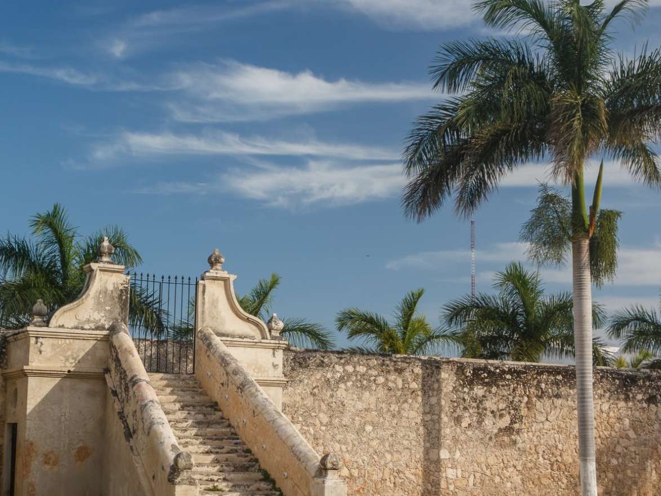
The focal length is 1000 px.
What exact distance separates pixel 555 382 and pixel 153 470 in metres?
8.86

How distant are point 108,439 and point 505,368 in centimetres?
732

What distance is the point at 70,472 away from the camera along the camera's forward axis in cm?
1330

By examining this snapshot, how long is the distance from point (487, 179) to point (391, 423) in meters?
4.56

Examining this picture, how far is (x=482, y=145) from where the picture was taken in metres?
17.2

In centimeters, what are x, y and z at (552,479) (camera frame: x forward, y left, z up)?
(1752, -393, -408)

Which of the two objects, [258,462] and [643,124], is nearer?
[258,462]

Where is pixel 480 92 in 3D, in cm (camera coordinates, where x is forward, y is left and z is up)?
(1698, -256, 264)

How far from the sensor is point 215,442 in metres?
12.7

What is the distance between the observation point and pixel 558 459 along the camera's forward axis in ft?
57.8

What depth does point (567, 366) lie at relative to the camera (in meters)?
18.0

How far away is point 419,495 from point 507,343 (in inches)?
235

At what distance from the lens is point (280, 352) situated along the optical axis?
14688 millimetres

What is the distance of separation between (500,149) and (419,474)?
5.70 m

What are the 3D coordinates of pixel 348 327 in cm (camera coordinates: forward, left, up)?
(2095, -38, -168)

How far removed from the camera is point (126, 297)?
46.6ft

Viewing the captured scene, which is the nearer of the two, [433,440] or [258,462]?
[258,462]

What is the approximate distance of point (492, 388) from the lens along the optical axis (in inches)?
679

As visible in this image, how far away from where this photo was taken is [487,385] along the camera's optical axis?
17214mm

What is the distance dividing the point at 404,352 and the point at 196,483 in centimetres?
1079

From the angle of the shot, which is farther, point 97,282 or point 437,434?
point 437,434
